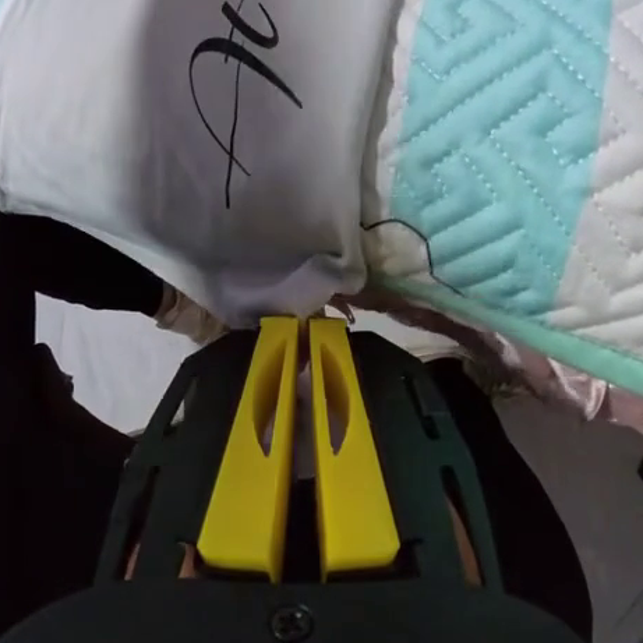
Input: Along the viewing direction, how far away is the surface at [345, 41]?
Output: The surface at [345, 41] sits 13.1 centimetres from the camera.
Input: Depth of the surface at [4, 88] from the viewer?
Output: The surface at [4, 88] sits 31.7 centimetres from the camera.
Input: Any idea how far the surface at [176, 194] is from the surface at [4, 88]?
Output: distance from the surface at [176, 194] to the surface at [4, 88] is roughly 37.4 centimetres
